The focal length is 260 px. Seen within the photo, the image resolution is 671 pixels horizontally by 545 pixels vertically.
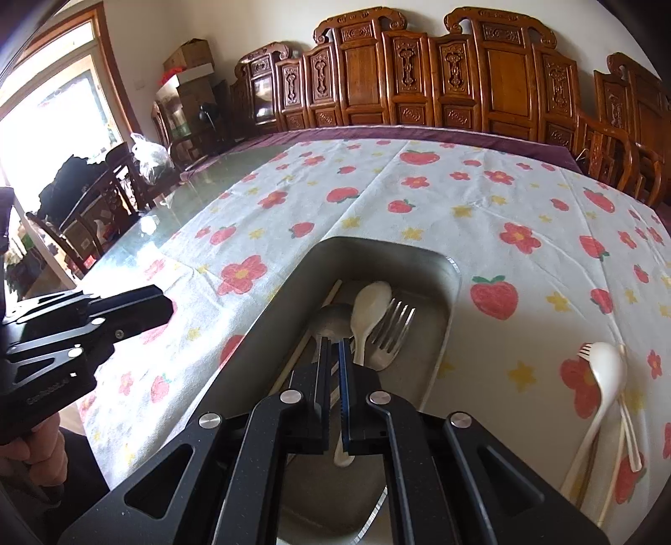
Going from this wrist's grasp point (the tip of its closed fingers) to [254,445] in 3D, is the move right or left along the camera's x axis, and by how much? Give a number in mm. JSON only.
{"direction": "left", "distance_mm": 22}

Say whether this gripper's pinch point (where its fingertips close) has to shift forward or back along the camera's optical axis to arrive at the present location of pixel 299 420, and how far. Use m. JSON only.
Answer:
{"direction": "back", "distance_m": 0.057}

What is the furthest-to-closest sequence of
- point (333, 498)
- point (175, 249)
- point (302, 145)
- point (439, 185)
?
point (302, 145), point (175, 249), point (439, 185), point (333, 498)

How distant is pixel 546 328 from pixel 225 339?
0.993 ft

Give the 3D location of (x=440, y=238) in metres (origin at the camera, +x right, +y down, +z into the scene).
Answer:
(0.120, -0.050, 0.271)

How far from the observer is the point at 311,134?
115.2 cm

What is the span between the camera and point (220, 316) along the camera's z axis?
26.1cm

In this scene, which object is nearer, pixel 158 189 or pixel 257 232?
pixel 257 232

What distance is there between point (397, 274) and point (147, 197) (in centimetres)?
165.0

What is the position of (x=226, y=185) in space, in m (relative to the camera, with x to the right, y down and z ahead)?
(-0.264, -0.240, 0.563)

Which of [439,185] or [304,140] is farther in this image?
[304,140]

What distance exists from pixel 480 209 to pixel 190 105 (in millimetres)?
1932

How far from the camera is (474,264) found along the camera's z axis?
23.5cm

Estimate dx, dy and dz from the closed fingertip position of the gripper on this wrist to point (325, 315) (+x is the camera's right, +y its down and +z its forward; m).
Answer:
(-0.009, -0.008, 0.099)

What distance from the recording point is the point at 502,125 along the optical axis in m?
0.770

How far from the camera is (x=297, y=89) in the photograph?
1188mm

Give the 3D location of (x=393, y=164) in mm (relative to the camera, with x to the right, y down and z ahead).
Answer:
(108, -217, 430)

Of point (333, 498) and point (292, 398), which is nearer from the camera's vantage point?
point (292, 398)

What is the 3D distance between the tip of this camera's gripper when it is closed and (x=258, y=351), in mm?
74

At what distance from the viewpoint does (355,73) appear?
3.215 ft

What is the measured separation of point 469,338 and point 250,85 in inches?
74.82

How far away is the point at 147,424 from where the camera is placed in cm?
17.9

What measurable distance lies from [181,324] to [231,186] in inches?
15.52

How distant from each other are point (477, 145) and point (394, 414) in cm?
97.5

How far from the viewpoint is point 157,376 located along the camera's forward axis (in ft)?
0.716

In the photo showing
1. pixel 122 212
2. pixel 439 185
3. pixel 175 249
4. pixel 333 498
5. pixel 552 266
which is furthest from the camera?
pixel 122 212

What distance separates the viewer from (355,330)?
0.197 meters
